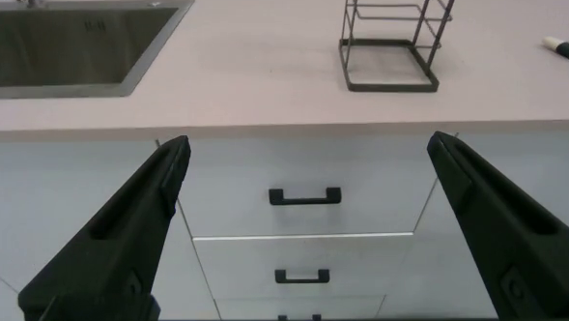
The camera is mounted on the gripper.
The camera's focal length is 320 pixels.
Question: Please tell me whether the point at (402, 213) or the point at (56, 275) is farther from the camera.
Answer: I think the point at (402, 213).

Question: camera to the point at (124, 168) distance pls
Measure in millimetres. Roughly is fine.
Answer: Estimated at 387 mm.

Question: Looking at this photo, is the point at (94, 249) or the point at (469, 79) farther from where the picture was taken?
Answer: The point at (469, 79) sits farther back.

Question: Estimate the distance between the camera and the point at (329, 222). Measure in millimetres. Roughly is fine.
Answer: About 476 mm.

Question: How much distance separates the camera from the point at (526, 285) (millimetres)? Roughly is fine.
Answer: Approximately 74 mm.

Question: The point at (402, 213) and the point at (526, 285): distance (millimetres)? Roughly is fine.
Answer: Close to 409 mm.

